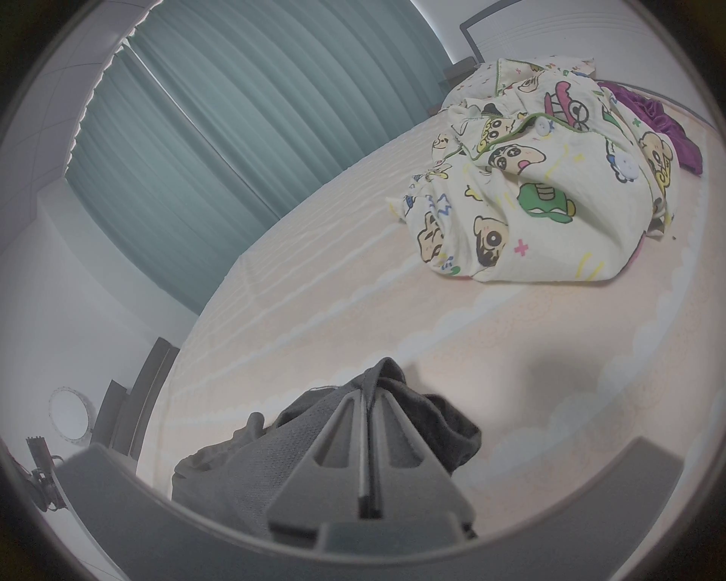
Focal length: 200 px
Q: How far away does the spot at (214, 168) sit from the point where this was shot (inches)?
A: Close to 41.5 inches.
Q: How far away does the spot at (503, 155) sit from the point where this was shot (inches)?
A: Close to 4.2 inches.
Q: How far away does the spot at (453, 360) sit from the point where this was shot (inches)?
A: Close to 3.9 inches.
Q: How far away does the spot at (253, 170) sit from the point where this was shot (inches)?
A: Close to 44.5 inches.
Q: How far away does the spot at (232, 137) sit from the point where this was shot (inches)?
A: Close to 37.5 inches.
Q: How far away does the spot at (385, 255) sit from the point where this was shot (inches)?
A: Close to 7.9 inches.
